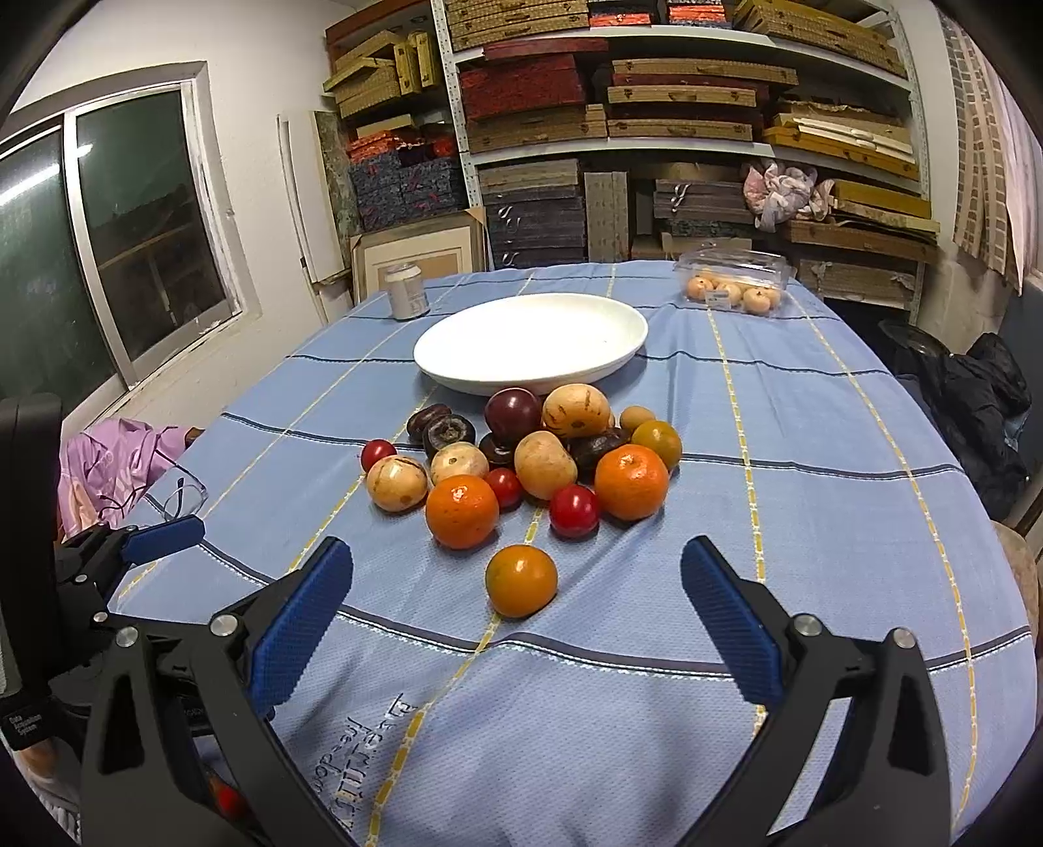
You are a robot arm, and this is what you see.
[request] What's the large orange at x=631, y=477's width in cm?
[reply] roughly 4.5 cm
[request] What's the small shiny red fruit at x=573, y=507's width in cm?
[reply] roughly 3.1 cm
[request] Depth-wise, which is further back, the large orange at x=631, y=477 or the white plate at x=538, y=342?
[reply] the white plate
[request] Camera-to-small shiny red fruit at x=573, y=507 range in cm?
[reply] roughly 23.5 cm
